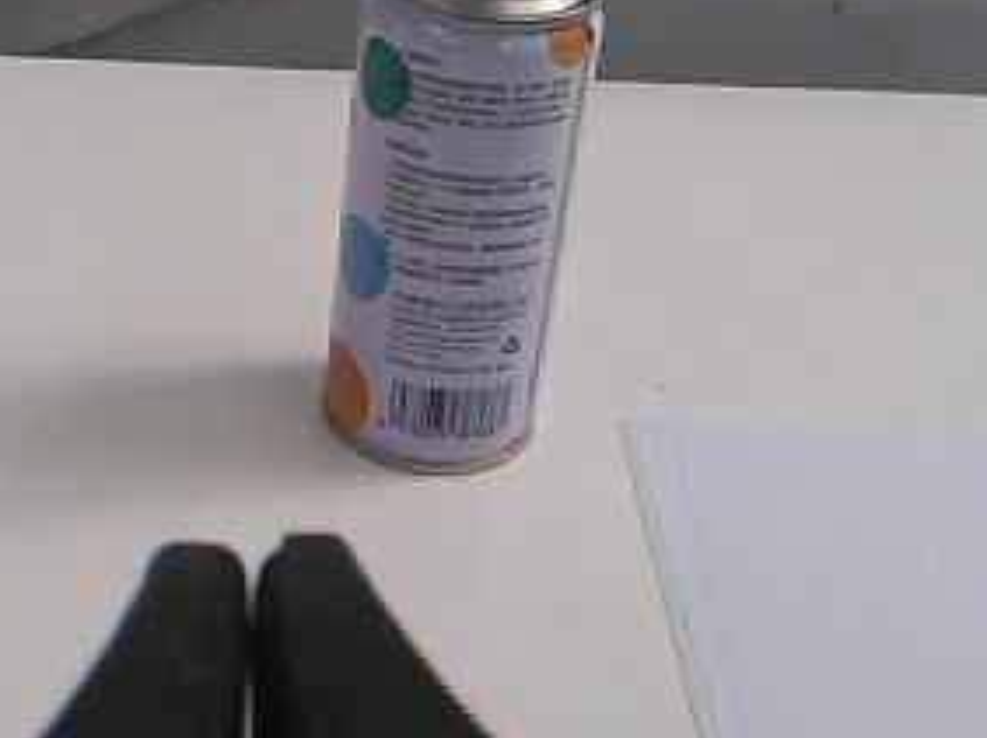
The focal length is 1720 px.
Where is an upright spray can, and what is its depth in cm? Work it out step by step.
Pixel: (463, 194)
Edge pixels: (349, 141), (572, 165)
Span in pixels = sqrt((572 - 349)^2 + (165 - 141)^2) = 224 px
True span: about 5.3 cm
Depth = focal length * true span / span in pixels = 1720 * 5.3 / 224 = 40.7 cm
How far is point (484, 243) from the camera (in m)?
0.391
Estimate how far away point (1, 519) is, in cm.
43.5
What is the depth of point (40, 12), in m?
0.778
